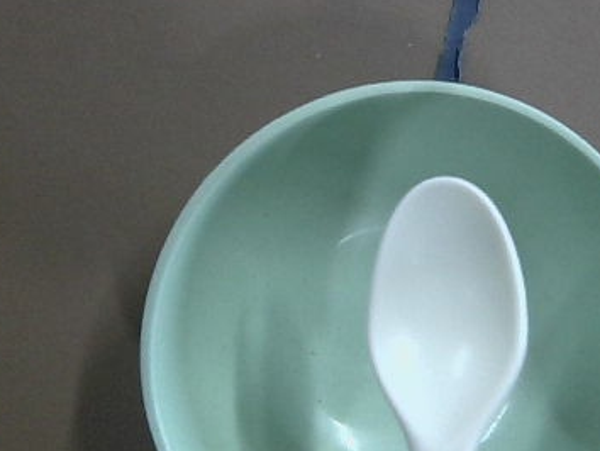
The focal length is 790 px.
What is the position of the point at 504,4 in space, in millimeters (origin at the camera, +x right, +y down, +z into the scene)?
(65, -70, 244)

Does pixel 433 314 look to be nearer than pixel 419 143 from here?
Yes

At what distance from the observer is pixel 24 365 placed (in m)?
0.251

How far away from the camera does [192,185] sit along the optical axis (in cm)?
24.7

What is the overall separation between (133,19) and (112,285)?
8.1 centimetres

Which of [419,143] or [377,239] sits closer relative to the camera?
[419,143]

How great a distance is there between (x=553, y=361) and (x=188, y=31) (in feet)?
0.487

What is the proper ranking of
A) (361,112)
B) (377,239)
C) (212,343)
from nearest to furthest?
(361,112) → (212,343) → (377,239)

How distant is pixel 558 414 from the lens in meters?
0.226

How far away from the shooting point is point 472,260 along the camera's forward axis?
0.179 metres

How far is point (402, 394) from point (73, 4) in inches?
6.14

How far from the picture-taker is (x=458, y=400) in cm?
16.4

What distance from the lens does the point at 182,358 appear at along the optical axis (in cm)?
20.7

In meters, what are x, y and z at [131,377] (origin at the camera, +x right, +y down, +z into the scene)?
(-0.052, 0.047, 0.252)

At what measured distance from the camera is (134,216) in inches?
9.77

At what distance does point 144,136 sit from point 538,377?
0.459ft

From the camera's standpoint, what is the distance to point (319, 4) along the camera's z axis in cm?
24.4

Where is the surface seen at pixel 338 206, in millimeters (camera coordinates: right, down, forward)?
(11, -6, 232)

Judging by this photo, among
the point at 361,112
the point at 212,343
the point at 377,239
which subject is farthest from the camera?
the point at 377,239

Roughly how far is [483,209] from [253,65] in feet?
0.314

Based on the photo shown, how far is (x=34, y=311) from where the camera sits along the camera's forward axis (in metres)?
0.250

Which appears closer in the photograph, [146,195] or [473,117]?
[473,117]
